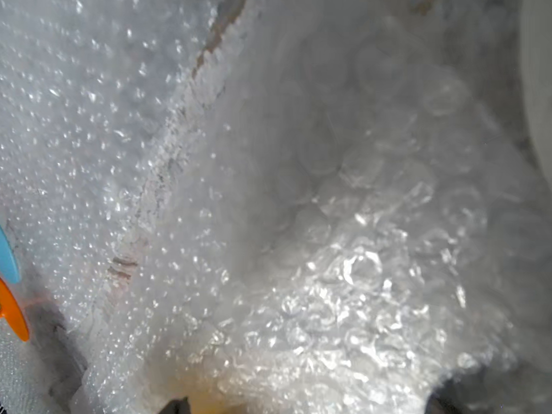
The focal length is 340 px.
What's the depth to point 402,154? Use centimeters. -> Its depth is about 7.4 centimetres.
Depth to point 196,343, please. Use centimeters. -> Looks like 15.8 centimetres.
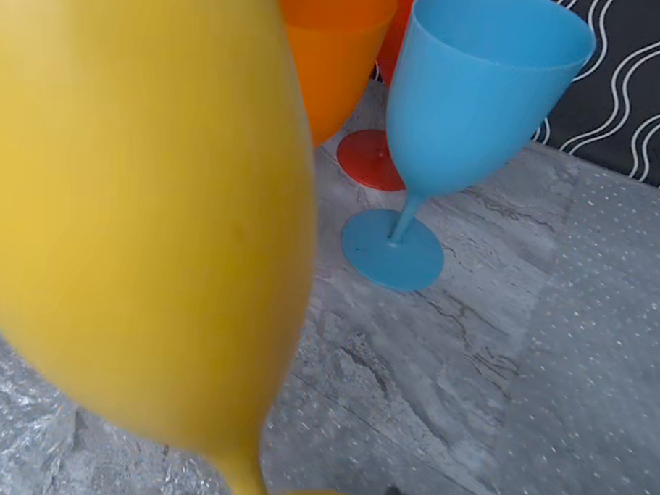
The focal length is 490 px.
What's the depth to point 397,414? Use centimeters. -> Its depth is about 32.4 centimetres.
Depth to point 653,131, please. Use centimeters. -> Looks like 52.2 centimetres.
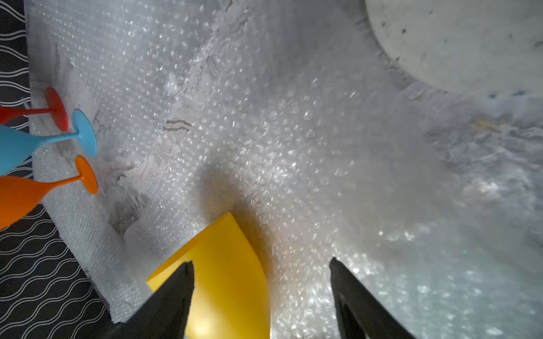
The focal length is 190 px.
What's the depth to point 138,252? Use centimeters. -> Its depth is about 34.9 centimetres.
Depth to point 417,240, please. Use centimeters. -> Looks like 12.2 centimetres.
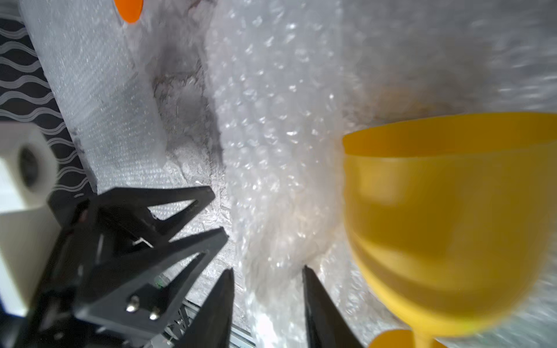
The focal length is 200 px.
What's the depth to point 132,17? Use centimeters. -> Its depth is about 24.9 centimetres.
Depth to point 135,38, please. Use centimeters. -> Looks like 25.9 centimetres.
